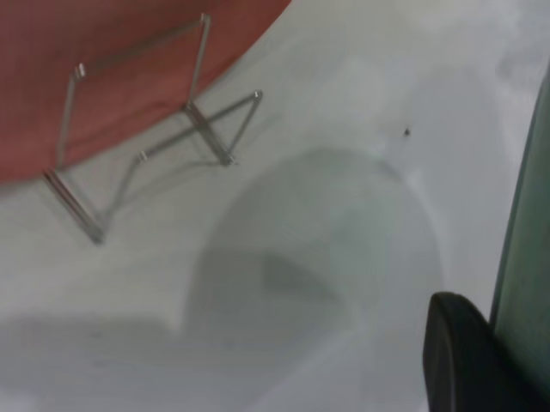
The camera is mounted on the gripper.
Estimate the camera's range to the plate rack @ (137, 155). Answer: 29.1 centimetres.
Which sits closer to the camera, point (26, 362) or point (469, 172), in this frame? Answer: Point (26, 362).
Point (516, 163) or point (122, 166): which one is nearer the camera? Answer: Point (122, 166).
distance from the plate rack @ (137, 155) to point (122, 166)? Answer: 1.1 centimetres.
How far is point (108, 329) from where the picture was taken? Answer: 26.6 centimetres.
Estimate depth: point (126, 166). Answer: 28.7 centimetres.
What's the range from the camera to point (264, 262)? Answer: 30.2 centimetres.
